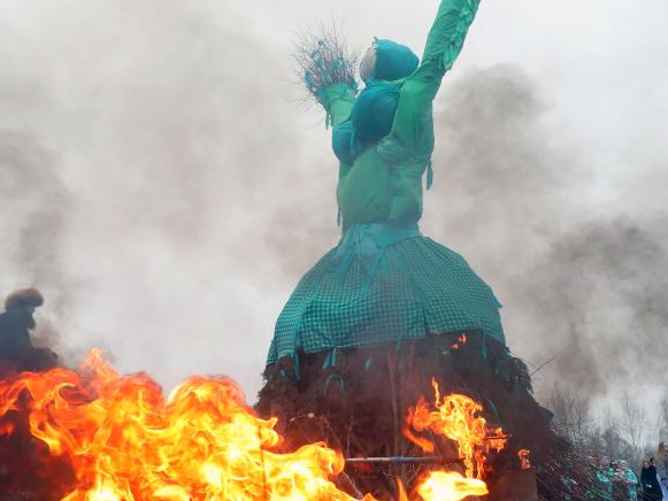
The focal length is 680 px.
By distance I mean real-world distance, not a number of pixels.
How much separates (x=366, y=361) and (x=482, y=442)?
5.15 feet

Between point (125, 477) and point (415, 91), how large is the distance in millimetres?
5599

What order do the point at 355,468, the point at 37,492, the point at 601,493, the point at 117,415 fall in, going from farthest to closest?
the point at 601,493 > the point at 355,468 > the point at 37,492 > the point at 117,415

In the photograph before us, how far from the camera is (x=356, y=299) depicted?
795cm

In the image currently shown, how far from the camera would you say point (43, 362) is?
26.9ft

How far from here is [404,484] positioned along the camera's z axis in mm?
7182

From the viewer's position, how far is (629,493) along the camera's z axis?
1201cm

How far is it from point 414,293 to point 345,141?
2.41 meters

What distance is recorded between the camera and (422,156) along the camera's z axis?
339 inches

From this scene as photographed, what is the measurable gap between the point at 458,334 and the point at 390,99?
307 centimetres

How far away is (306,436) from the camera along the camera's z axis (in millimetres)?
7737

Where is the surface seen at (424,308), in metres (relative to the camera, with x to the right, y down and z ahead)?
(1.04, 0.66, 7.76)

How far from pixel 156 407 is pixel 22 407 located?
243 cm

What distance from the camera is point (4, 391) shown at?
6.44 metres

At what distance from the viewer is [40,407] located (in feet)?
16.5

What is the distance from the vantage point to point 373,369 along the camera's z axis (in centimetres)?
780

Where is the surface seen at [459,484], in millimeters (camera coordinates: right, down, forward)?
(818, 1521, 4424)

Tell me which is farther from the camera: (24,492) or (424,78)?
(424,78)

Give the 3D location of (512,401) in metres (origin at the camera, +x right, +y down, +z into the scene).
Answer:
(2.16, 1.82, 8.19)

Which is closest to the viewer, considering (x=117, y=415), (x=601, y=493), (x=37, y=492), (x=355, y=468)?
(x=117, y=415)

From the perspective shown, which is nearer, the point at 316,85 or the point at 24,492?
the point at 24,492

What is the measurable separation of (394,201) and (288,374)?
8.23 ft

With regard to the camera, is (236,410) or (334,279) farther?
(334,279)
